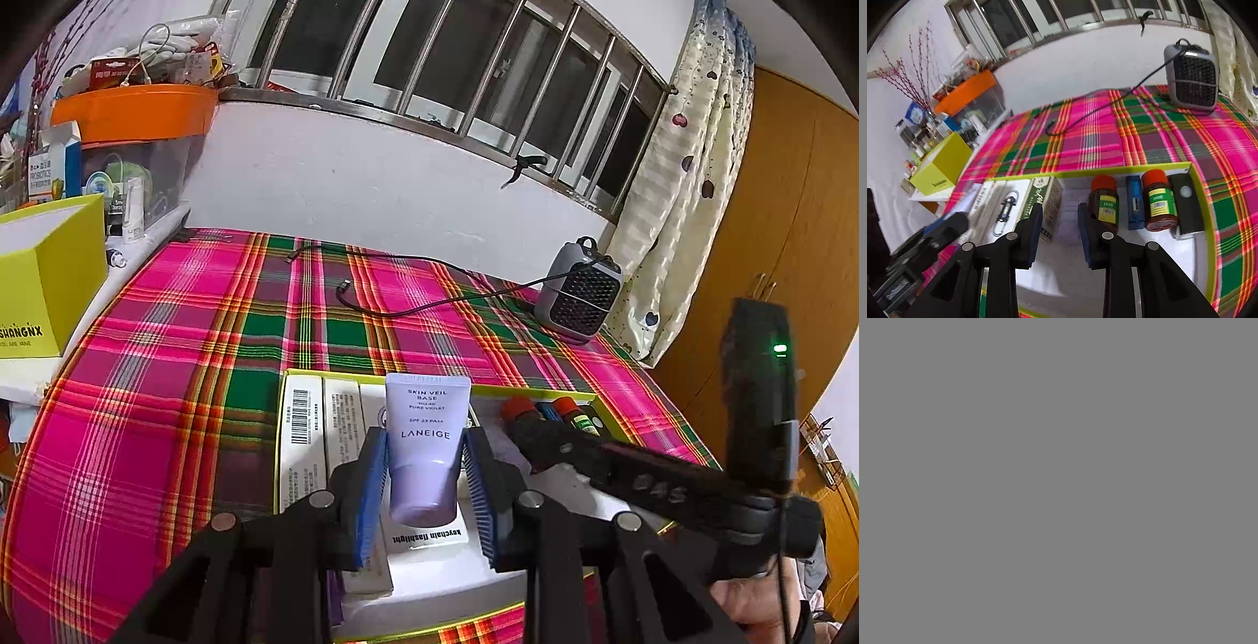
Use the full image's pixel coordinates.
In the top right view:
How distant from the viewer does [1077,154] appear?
0.240 m

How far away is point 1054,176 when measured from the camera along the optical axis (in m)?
0.177

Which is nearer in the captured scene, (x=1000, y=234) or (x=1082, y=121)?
(x=1000, y=234)

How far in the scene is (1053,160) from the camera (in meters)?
0.251

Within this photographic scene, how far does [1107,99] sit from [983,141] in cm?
41.6

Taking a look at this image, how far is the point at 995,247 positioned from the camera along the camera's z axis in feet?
0.214

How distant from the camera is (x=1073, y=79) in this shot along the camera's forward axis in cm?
53.3

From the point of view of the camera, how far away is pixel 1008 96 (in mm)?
624

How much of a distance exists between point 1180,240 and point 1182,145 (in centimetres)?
14.2

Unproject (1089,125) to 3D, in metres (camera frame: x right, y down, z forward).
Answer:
(0.055, -0.081, 0.279)

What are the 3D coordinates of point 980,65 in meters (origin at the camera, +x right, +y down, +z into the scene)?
(-0.319, -0.402, 0.426)

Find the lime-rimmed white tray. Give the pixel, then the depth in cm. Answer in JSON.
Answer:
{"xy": [1111, 171], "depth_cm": 15.3}

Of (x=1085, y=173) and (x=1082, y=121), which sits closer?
(x=1085, y=173)

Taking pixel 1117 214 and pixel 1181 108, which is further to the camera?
pixel 1181 108

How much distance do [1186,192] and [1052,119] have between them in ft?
1.080

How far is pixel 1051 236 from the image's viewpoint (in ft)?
0.496

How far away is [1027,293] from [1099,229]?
0.118 meters

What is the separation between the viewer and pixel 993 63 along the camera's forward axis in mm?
511
